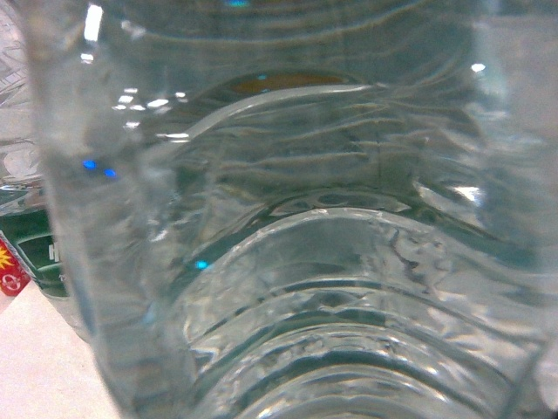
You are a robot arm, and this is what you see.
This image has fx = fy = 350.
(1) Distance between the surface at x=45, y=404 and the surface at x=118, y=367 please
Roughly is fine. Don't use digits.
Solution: two inches
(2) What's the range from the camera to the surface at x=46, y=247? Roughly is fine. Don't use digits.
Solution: six inches
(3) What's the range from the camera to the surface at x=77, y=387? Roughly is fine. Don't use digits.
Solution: eight inches
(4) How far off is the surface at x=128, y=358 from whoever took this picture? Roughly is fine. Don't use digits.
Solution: eight inches
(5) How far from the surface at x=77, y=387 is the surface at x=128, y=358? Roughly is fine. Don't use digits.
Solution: two inches
